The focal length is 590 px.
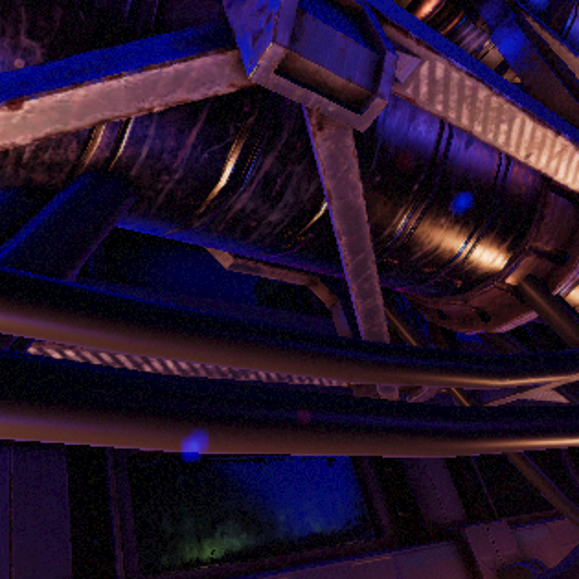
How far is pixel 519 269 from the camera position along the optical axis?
3408 millimetres

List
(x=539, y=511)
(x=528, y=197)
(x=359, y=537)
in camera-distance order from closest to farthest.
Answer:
(x=528, y=197)
(x=359, y=537)
(x=539, y=511)

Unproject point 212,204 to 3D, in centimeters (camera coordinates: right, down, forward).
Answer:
(-30, -34, 246)

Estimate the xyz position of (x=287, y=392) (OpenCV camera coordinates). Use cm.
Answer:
(0, 21, 119)

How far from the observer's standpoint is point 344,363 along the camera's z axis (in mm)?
1642

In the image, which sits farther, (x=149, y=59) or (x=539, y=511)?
(x=539, y=511)

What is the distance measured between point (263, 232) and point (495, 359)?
3.83 feet

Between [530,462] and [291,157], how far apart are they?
297 centimetres

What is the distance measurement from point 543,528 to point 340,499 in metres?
2.99

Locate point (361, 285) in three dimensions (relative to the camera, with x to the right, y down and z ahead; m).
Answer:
(0.33, -0.01, 2.57)

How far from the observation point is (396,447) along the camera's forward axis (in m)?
1.31

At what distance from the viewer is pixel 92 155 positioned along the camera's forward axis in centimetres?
212

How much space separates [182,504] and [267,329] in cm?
489

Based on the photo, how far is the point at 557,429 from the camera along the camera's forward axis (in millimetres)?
1705

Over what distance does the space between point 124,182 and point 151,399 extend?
139 cm

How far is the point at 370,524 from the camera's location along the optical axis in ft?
22.9

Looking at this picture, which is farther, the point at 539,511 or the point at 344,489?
the point at 539,511

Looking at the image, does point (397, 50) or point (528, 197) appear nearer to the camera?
point (397, 50)

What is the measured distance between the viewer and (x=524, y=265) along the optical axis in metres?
3.40

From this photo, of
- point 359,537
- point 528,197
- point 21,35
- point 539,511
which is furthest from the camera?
point 539,511

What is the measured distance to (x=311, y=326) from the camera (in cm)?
748

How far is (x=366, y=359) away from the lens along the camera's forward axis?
168 centimetres

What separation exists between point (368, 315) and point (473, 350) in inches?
283
